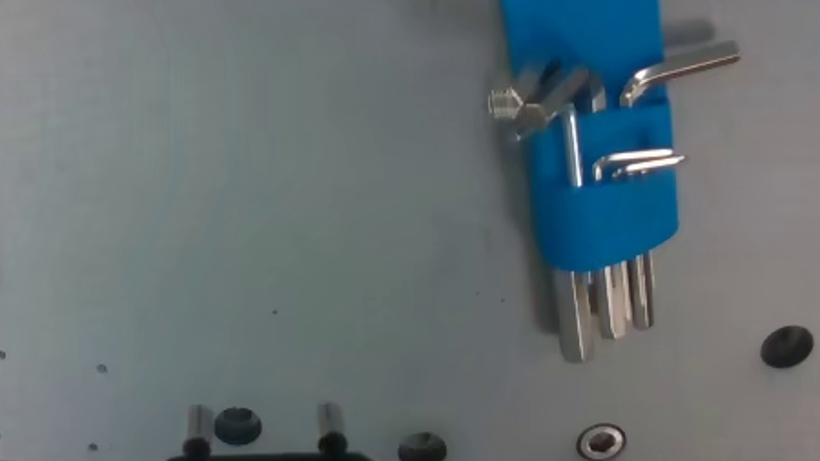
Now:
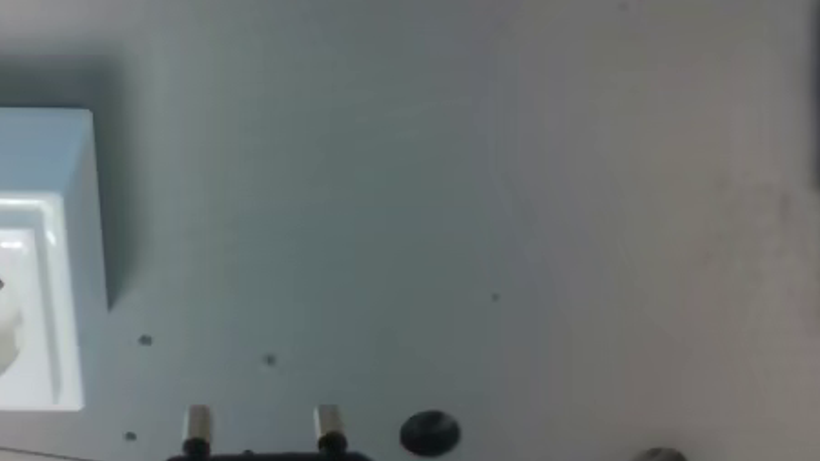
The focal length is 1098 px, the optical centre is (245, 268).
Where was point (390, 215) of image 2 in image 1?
[183, 251]
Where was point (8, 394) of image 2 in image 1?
out of view
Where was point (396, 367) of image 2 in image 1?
[203, 372]
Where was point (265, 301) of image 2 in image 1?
[92, 321]
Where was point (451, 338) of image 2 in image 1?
[243, 347]
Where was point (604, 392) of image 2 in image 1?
[370, 389]
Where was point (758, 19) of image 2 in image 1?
[439, 96]
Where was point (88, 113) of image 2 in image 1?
out of view
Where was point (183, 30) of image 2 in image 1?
[5, 112]
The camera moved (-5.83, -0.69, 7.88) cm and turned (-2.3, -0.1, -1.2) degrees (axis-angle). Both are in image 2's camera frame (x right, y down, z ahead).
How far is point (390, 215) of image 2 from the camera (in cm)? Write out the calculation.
Same point in image 1: (183, 251)
Lens distortion: small
With the camera's turn undone = (183, 251) rotated by (2.3, 0.1, 1.2) degrees = (186, 206)
Disparity in x = 186 - 390 = -204 px
Pixels from centre = 186 - 245 = -59 px
Depth = (focal length * move right - pixels from centre * move ahead) / disparity = (1098 * (-5.83) - (-59) * 7.88) / (-204) = (-6401.34 - (-464.92)) / (-204) = -5936.42 / (-204) = 29.1 cm
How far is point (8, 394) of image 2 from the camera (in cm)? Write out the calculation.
Same point in image 1: out of view, so can't triangulate
Depth by eye ≈ 25.9 cm
